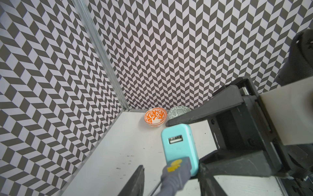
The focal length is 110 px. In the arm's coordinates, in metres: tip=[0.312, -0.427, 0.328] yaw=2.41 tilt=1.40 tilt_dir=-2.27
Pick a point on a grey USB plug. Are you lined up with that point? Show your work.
Grey USB plug: pixel (176, 173)
Where the gripper would land, going straight down: (166, 167)
Gap right in the image ~ 0.009 m
Gap up in the image ~ -0.012 m
Image right, in the arm's axes = (cos(yaw), sin(yaw)) = (cos(2.41), sin(2.41)) = (-0.744, 0.668)
Image up, in the arm's axes = (-sin(yaw), cos(yaw)) = (-0.668, -0.744)
Move = gap right * image right + gap up * image up = 0.009 * (-0.744, 0.668) + (-0.012) * (-0.668, -0.744) = (0.001, 0.015) m
Goal = tip + move = (0.312, -0.427) + (0.001, 0.015) = (0.313, -0.412) m
Length of the move = sqrt(0.001**2 + 0.015**2) = 0.015 m
Lined up (within 0.02 m)? 0.015 < 0.02, so yes
